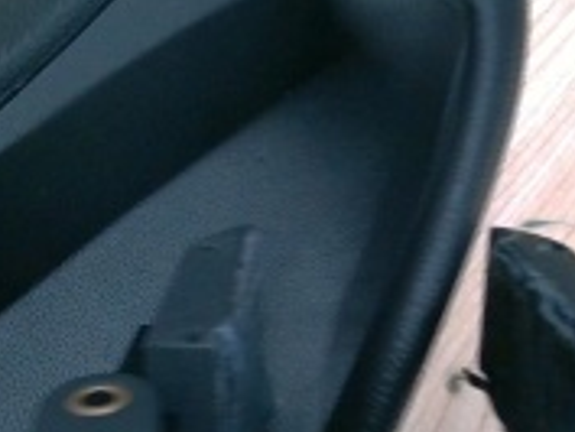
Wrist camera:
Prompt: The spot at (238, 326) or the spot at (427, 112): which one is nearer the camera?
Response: The spot at (238, 326).

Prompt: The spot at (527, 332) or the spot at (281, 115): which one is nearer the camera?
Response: The spot at (527, 332).

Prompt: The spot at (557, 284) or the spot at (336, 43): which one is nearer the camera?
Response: The spot at (557, 284).

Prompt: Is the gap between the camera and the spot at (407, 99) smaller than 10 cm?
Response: No.

